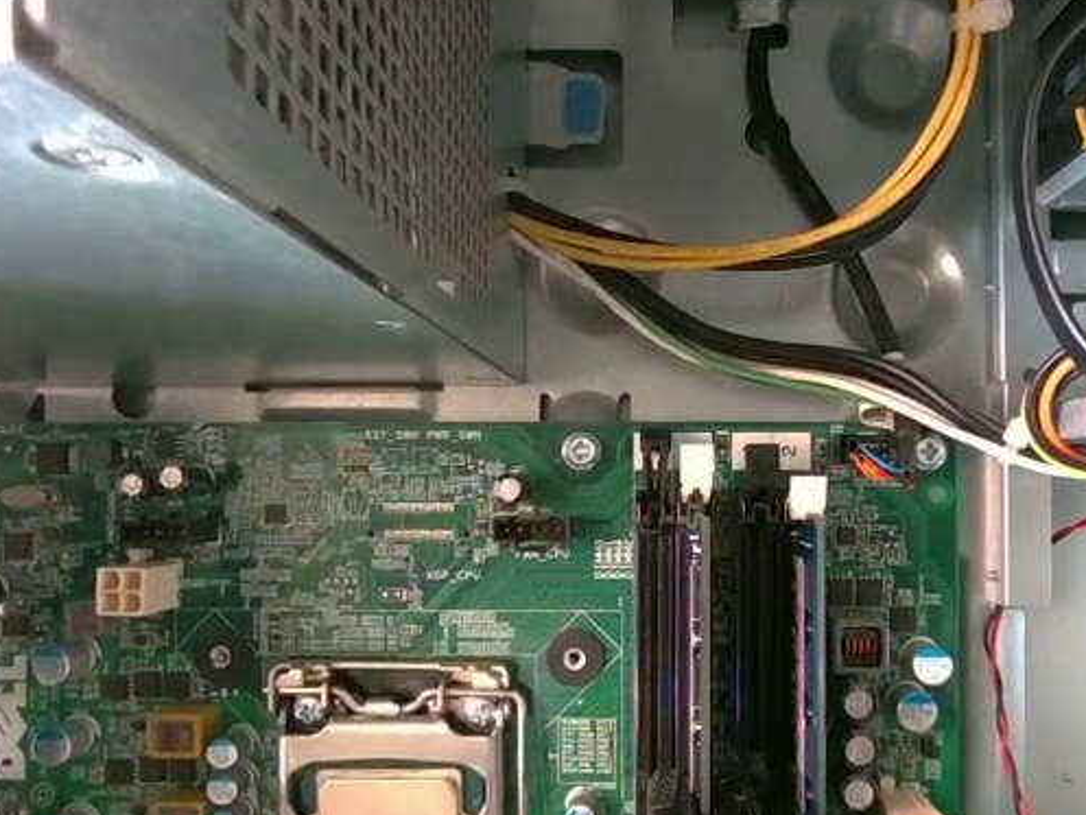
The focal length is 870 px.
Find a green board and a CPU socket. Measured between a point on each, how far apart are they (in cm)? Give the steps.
Green board: at (348, 547), depth ≈ 18.2 cm
CPU socket: at (400, 759), depth ≈ 17.8 cm
Offset in the image plane ≈ 4.5 cm
Depth offset = 18.2 − 17.8 = 0.4 cm
Distance = √(offset in the image plane² + depth offset²) = √(4.5² + 0.4²) = 4.5 cm
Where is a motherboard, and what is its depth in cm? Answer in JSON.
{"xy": [289, 678], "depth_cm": 17.8}
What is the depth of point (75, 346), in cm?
13.8
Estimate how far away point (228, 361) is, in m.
0.15
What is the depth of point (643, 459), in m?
0.18
